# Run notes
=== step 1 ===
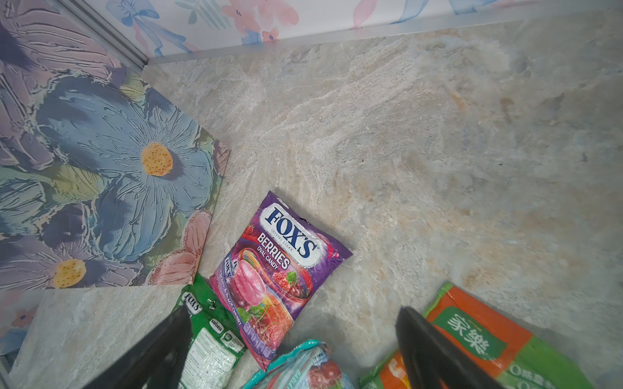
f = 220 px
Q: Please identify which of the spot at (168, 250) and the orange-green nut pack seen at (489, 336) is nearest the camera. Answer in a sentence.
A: The orange-green nut pack seen at (489, 336) is closest.
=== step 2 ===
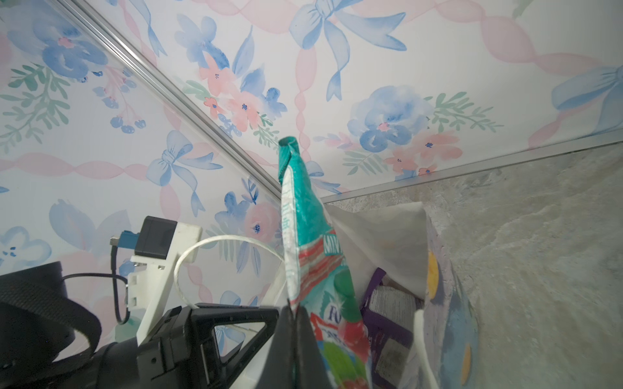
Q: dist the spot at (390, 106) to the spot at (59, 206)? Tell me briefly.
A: About 62.4 cm apart.
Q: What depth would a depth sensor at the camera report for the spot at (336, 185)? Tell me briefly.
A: Somewhere near 64.4 cm.
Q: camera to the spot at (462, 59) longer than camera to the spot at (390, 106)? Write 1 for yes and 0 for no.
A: 0
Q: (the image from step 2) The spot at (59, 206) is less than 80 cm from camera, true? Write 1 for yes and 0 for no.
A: 1
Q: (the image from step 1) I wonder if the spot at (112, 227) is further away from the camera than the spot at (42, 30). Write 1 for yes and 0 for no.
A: 1
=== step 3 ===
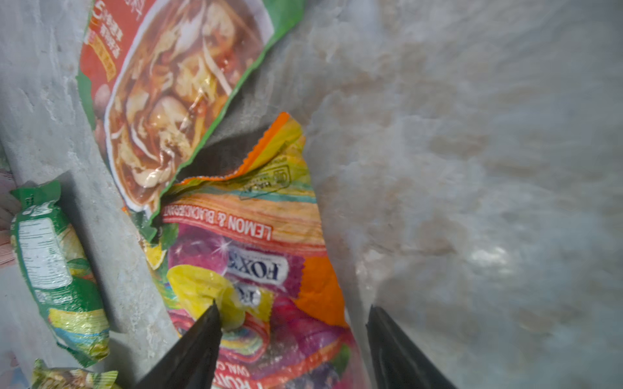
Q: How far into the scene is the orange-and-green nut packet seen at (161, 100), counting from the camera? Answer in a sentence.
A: The orange-and-green nut packet seen at (161, 100) sits about 9.4 cm away.
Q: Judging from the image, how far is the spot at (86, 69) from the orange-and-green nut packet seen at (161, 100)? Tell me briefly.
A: Just about 6.9 cm.
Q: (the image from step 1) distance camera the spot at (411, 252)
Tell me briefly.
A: Around 23.3 cm.
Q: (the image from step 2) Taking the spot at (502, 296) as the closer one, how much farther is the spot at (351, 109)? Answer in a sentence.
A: The spot at (351, 109) is farther by 15.1 cm.
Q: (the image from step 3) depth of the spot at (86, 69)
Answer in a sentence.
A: I'd say 12.1 cm.
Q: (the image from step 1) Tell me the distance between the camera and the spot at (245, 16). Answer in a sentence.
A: I'd estimate 40.5 cm.
